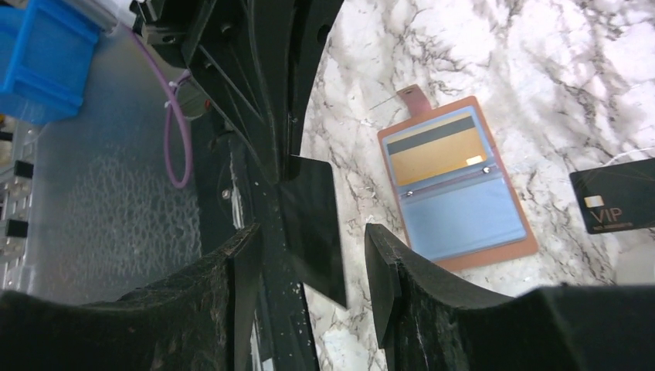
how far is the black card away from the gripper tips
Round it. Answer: 27 centimetres
